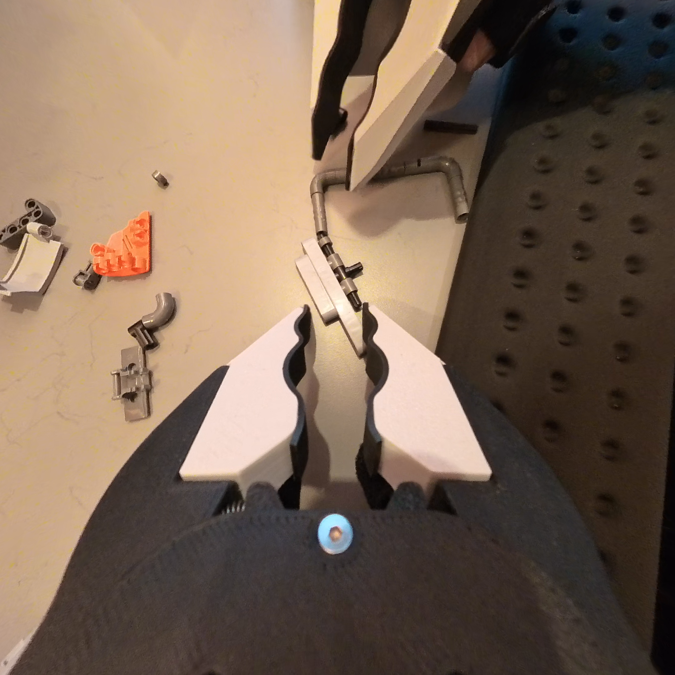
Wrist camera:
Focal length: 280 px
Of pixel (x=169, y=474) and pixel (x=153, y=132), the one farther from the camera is pixel (x=153, y=132).
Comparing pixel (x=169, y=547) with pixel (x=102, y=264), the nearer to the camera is pixel (x=169, y=547).
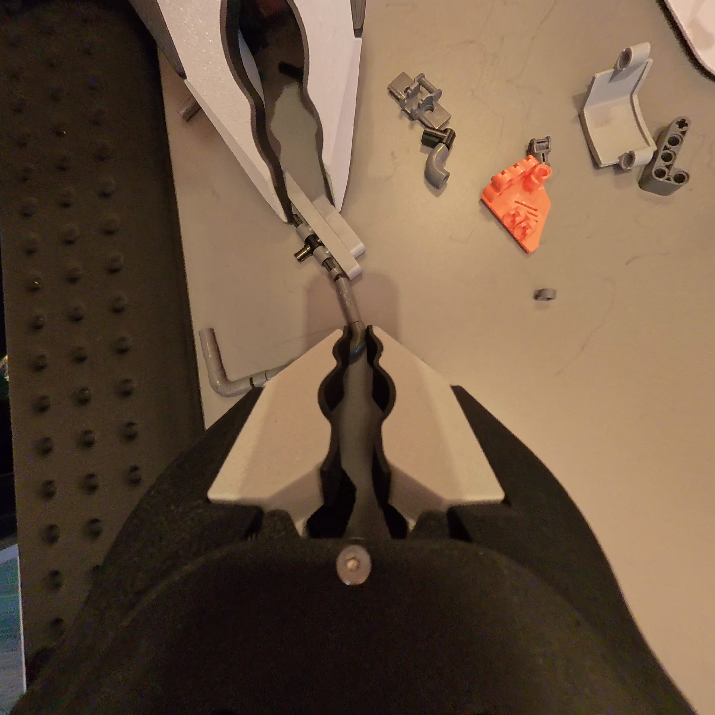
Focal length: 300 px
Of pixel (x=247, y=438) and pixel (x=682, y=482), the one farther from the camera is pixel (x=682, y=482).
